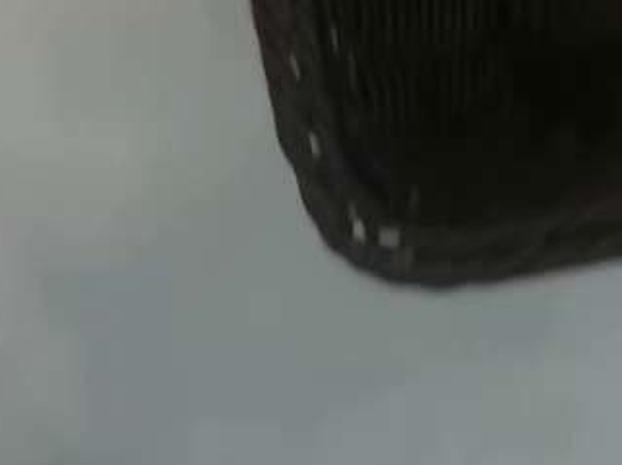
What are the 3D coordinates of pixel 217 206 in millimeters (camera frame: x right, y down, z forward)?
(-32, -9, 411)

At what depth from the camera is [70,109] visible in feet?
1.426

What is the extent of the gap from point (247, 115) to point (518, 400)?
0.437ft

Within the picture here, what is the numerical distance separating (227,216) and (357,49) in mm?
80

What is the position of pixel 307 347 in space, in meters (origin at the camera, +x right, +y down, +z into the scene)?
(-0.001, 0.039, 0.398)

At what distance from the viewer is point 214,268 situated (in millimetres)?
412

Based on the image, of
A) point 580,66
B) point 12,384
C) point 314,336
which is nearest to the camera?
point 580,66

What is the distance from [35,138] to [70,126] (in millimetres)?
16

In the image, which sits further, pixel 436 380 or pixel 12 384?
pixel 12 384

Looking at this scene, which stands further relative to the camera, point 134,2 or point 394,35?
point 134,2

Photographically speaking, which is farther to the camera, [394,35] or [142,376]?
[142,376]

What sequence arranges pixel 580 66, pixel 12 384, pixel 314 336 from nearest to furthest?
pixel 580 66, pixel 314 336, pixel 12 384

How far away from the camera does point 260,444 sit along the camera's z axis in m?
0.405

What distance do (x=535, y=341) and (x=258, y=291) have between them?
97 millimetres

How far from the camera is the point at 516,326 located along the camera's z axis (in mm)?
370

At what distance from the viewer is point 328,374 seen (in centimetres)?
39.4

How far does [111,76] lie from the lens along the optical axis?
0.428 meters

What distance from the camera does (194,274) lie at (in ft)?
1.361

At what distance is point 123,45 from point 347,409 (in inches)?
6.02

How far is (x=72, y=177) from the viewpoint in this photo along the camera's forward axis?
43.4 cm

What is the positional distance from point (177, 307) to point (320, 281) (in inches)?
2.21

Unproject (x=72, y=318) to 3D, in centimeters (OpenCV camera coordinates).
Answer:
(-8.9, 3.2, 43.5)

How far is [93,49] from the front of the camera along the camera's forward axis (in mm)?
431
